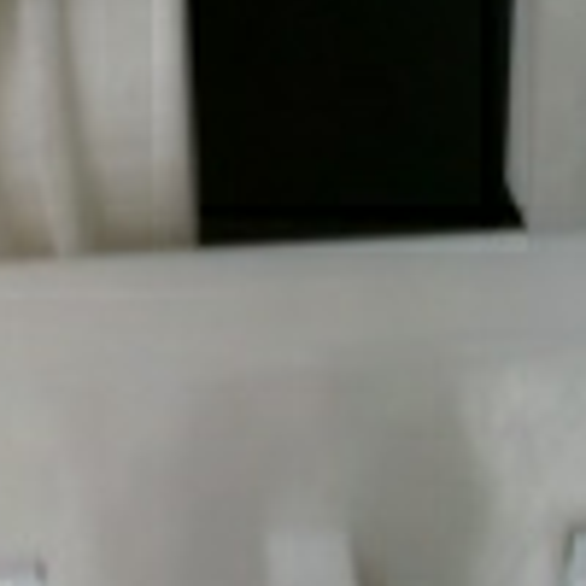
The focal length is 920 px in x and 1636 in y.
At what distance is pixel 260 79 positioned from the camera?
0.438ft

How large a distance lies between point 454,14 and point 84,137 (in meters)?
0.061

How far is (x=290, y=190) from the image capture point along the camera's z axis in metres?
0.138

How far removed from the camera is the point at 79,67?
0.093 meters

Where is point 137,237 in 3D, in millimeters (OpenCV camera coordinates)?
(-16, -3, 96)

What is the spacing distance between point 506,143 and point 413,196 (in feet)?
0.047

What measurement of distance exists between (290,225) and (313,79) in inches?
0.52

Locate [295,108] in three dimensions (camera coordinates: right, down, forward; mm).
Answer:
(0, -15, 135)

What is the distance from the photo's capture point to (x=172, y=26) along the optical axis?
9.4cm

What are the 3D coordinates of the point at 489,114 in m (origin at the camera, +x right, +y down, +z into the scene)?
(0.029, -0.015, 0.137)

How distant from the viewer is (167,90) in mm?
93

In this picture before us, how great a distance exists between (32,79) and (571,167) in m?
0.072

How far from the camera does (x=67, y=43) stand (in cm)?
9.3

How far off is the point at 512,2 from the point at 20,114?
0.073 meters

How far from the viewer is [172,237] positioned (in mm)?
97

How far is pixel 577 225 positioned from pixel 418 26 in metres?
0.027

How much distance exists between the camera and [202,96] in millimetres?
133

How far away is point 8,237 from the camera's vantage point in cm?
9.4
